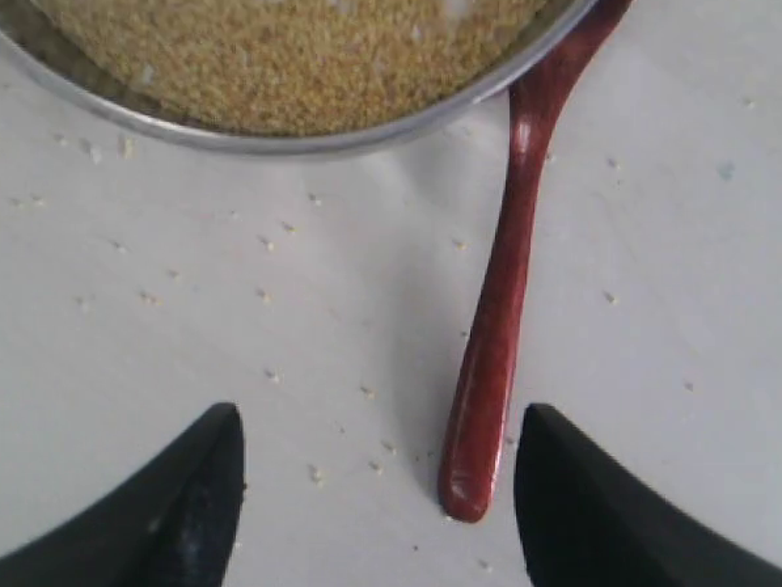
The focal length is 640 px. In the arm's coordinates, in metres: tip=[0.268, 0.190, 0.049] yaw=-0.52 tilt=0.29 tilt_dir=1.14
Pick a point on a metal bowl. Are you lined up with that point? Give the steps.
Metal bowl: at (5, 17)
Where the gripper would land: (386, 381)
Offset right in the image ≈ -0.076 m
Offset up in the image ≈ 0.080 m
Image right, in the arm's axes = (cos(yaw), sin(yaw)) = (cos(-0.52), sin(-0.52)) = (0.868, -0.497)
Image up, in the arm's axes = (-sin(yaw), cos(yaw)) = (0.497, 0.868)
Move = offset right × image right + offset up × image up = -0.076 × (0.868, -0.497) + 0.080 × (0.497, 0.868) = (-0.026, 0.107) m
Target = tip + move = (0.268, 0.190) + (-0.026, 0.107) = (0.242, 0.297) m
Distance to move = √((-0.026)² + 0.107²) = 0.110 m
Lined up (within 0.02 m)? 0.110 ≥ 0.02, so no
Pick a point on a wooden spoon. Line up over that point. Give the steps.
Wooden spoon: at (539, 94)
Where the gripper would land: (386, 381)
Offset right in the image ≈ 0.037 m
Offset up in the image ≈ 0.076 m
Image right, in the arm's axes = (cos(yaw), sin(yaw)) = (cos(-0.52), sin(-0.52)) = (0.868, -0.497)
Image up, in the arm's axes = (-sin(yaw), cos(yaw)) = (0.497, 0.868)
Move = offset right × image right + offset up × image up = 0.037 × (0.868, -0.497) + 0.076 × (0.497, 0.868) = (0.070, 0.048) m
Target = tip + move = (0.268, 0.190) + (0.070, 0.048) = (0.338, 0.238) m
Distance to move = √(0.070² + 0.048²) = 0.085 m
Lined up before moving (within 0.02 m)? 0.085 ≥ 0.02, so no
